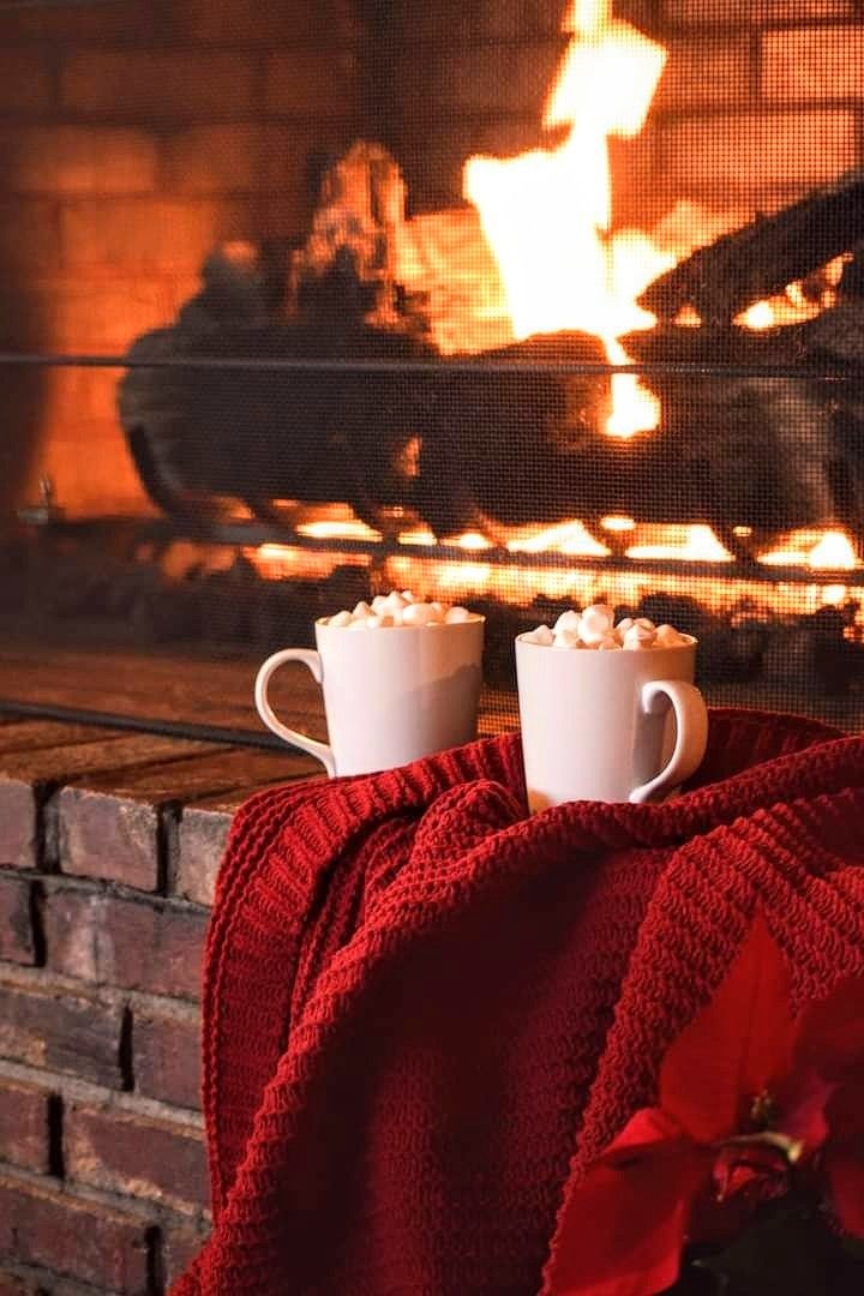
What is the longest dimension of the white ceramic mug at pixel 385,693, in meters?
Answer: approximately 0.12 m
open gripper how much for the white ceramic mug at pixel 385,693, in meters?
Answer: approximately 0.07 m
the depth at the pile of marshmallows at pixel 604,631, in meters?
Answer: approximately 1.41 m
